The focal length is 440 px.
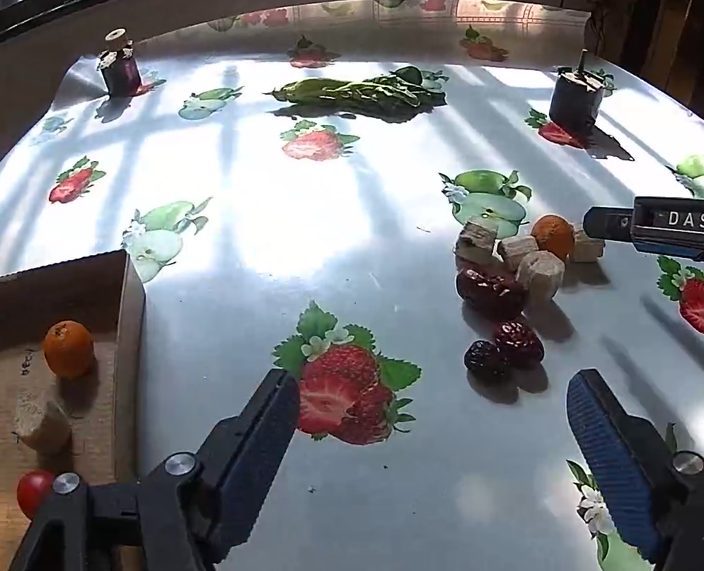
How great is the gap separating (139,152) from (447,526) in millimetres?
441

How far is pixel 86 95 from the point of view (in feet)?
1.775

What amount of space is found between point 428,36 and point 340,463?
617 mm

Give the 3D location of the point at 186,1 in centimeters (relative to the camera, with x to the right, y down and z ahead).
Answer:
(-52.1, -79.0, 99.5)

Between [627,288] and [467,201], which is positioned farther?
[467,201]

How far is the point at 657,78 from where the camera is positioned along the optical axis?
1.024 metres

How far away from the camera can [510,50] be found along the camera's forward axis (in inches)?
23.19

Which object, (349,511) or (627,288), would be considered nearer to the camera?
(349,511)

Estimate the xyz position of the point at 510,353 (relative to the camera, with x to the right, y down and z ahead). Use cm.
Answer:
(8.4, 3.8, 22.1)

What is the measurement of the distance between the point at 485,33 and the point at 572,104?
11.09 inches

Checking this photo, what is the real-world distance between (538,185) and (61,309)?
0.398 metres

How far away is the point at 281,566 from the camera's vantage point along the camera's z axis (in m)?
0.166

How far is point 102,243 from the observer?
319mm

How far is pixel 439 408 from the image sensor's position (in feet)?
0.713

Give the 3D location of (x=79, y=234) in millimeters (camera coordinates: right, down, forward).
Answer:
(-244, -39, 329)

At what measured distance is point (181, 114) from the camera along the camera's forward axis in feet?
1.545

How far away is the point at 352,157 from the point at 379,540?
311mm

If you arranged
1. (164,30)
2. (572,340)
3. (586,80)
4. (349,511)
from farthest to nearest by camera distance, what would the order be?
1. (164,30)
2. (586,80)
3. (572,340)
4. (349,511)

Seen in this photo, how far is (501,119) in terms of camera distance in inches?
16.93

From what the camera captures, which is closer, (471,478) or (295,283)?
(471,478)

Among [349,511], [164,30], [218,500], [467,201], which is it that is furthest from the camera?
[164,30]

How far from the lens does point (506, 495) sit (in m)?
0.181

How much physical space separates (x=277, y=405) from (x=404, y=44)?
0.629 m
